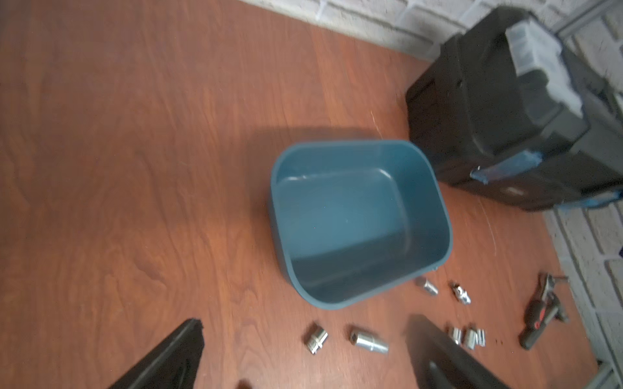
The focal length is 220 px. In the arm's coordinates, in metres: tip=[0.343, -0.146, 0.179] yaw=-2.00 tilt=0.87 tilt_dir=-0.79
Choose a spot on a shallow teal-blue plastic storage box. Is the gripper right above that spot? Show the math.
Shallow teal-blue plastic storage box: at (360, 222)
Where the gripper would land: (249, 294)
Error right in the image ≈ 0.150 m
Error up in the image ≈ 0.087 m
Image right, in the arm's axes = (cos(yaw), sin(yaw)) = (cos(-2.00), sin(-2.00)) = (-0.416, -0.909)
Image up, in the arm's axes = (-sin(yaw), cos(yaw)) = (0.909, -0.416)
Move = error right × image right + error up × image up = 0.150 × (-0.416, -0.909) + 0.087 × (0.909, -0.416) = (0.017, -0.173) m
Target = tip + move = (0.343, -0.146) + (0.017, -0.173) = (0.360, -0.319) m
Length of the move = √(0.017² + (-0.173)²) = 0.174 m
Lined up (within 0.02 m)? 0.174 ≥ 0.02, so no
